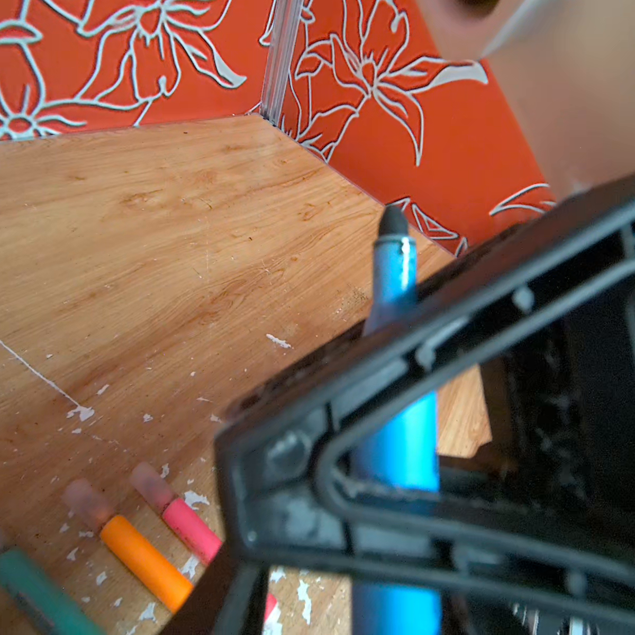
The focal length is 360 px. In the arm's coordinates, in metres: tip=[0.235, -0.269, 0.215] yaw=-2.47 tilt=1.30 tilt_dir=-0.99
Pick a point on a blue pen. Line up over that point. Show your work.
Blue pen: at (408, 611)
Going straight down, the gripper lands at: (337, 512)
Offset right in the picture ≈ 0.003 m
Offset up in the picture ≈ -0.023 m
Picture right, in the arm's axes = (cos(yaw), sin(yaw)) = (cos(-2.47), sin(-2.47)) = (-0.783, -0.622)
Picture up, in the arm's axes = (-sin(yaw), cos(yaw)) = (0.622, -0.783)
Move = offset right × picture right + offset up × picture up = 0.003 × (-0.783, -0.622) + (-0.023) × (0.622, -0.783) = (-0.017, 0.016) m
Target = tip + move = (0.235, -0.269) + (-0.017, 0.016) = (0.218, -0.253) m
Distance to move = √((-0.017)² + 0.016²) = 0.023 m
Lined up to begin with (within 0.02 m)? 0.023 ≥ 0.02, so no
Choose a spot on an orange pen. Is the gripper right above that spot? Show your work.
Orange pen: at (122, 538)
Going straight down, the gripper lands at: (337, 512)
Offset right in the picture ≈ -0.082 m
Offset up in the picture ≈ 0.038 m, after correcting for the viewing angle (in raw pixels, the point is below the landing spot)
Picture right, in the arm's axes = (cos(yaw), sin(yaw)) = (cos(-2.47), sin(-2.47)) = (-0.783, -0.622)
Picture up, in the arm's axes = (-sin(yaw), cos(yaw)) = (0.622, -0.783)
Move = offset right × picture right + offset up × picture up = -0.082 × (-0.783, -0.622) + 0.038 × (0.622, -0.783) = (0.088, 0.021) m
Target = tip + move = (0.235, -0.269) + (0.088, 0.021) = (0.323, -0.248) m
Distance to move = √(0.088² + 0.021²) = 0.090 m
Lined up (within 0.02 m)? 0.090 ≥ 0.02, so no
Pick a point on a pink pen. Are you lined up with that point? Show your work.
Pink pen: at (171, 508)
Going straight down, the gripper lands at: (337, 512)
Offset right in the picture ≈ -0.059 m
Offset up in the picture ≈ 0.058 m
Picture right, in the arm's axes = (cos(yaw), sin(yaw)) = (cos(-2.47), sin(-2.47)) = (-0.783, -0.622)
Picture up, in the arm's axes = (-sin(yaw), cos(yaw)) = (0.622, -0.783)
Move = offset right × picture right + offset up × picture up = -0.059 × (-0.783, -0.622) + 0.058 × (0.622, -0.783) = (0.082, -0.009) m
Target = tip + move = (0.235, -0.269) + (0.082, -0.009) = (0.317, -0.278) m
Distance to move = √(0.082² + (-0.009)²) = 0.082 m
Lined up (within 0.02 m)? 0.082 ≥ 0.02, so no
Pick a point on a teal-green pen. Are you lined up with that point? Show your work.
Teal-green pen: at (48, 607)
Going straight down, the gripper lands at: (337, 512)
Offset right in the picture ≈ -0.106 m
Offset up in the picture ≈ 0.006 m, after correcting for the viewing angle (in raw pixels, the point is below the landing spot)
Picture right, in the arm's axes = (cos(yaw), sin(yaw)) = (cos(-2.47), sin(-2.47)) = (-0.783, -0.622)
Picture up, in the arm's axes = (-sin(yaw), cos(yaw)) = (0.622, -0.783)
Move = offset right × picture right + offset up × picture up = -0.106 × (-0.783, -0.622) + 0.006 × (0.622, -0.783) = (0.087, 0.061) m
Target = tip + move = (0.235, -0.269) + (0.087, 0.061) = (0.322, -0.208) m
Distance to move = √(0.087² + 0.061²) = 0.106 m
Lined up (within 0.02 m)? 0.106 ≥ 0.02, so no
